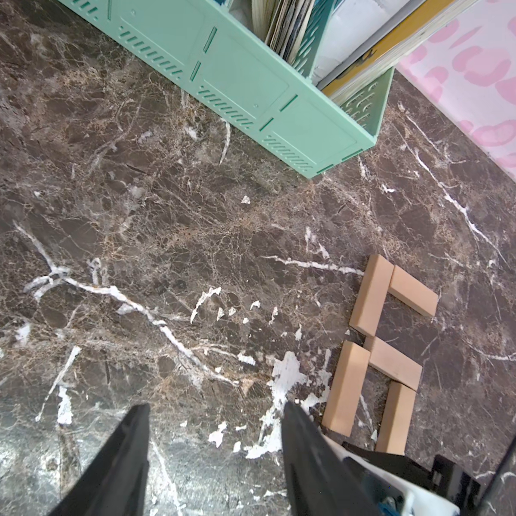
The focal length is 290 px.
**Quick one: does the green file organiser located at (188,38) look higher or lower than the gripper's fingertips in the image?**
higher

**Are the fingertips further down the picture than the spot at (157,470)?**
no

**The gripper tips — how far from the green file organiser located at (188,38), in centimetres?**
25.7

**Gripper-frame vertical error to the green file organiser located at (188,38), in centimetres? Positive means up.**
13.0

